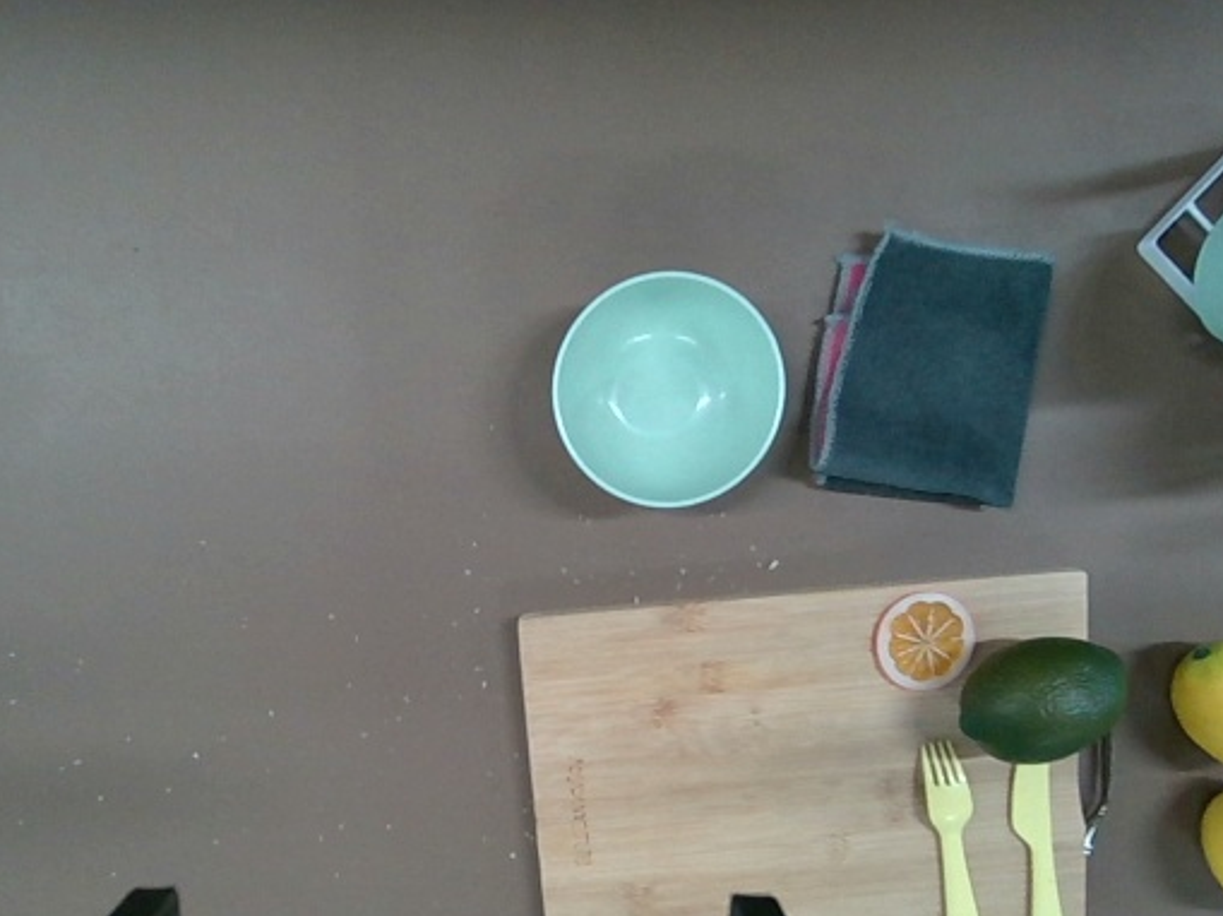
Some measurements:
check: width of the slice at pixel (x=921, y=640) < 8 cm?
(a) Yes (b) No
(a) Yes

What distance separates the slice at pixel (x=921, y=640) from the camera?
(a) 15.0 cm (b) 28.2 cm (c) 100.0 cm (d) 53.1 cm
(d) 53.1 cm

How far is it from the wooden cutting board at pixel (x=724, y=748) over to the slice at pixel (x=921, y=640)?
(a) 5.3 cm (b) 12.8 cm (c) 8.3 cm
(b) 12.8 cm

